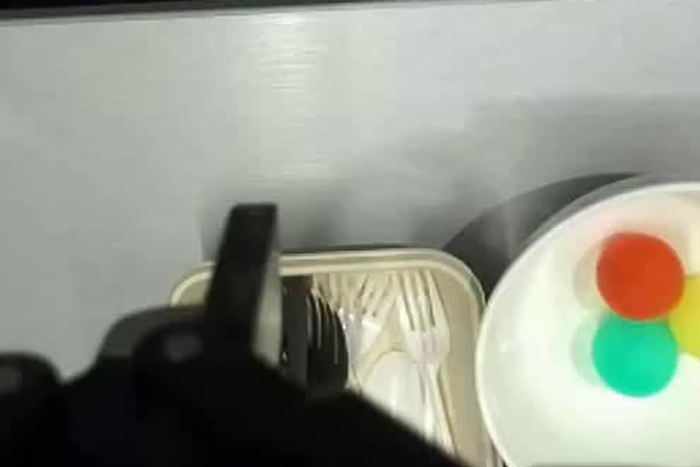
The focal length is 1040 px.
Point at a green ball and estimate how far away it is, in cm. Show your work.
Position in the image: (637, 346)
Edge pixels: (591, 351), (676, 363)
Span in the image = sqrt((676 - 591)^2 + (363 - 351)^2) = 86 px
Actual span ≈ 3.9 cm
Depth = focal length * actual span / span in the image = 1040 * 3.9 / 86 = 47.2 cm
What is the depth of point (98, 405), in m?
0.113
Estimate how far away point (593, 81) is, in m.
0.493
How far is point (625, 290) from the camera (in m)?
0.475
